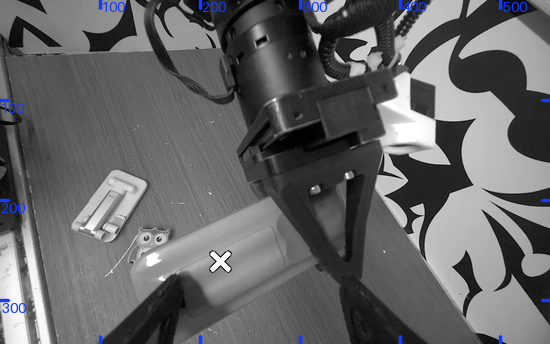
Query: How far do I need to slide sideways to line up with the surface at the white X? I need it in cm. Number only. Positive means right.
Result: -2.2
